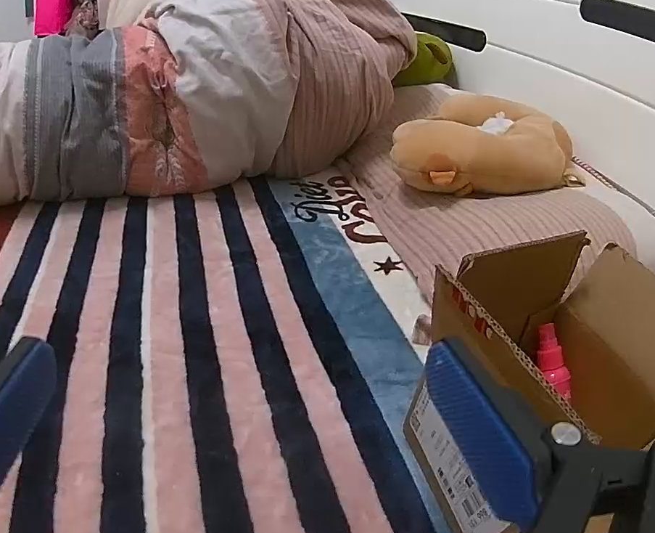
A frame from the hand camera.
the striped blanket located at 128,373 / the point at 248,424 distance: 11.9 cm
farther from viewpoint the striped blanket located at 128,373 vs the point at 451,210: the point at 451,210
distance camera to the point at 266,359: 41.6 cm
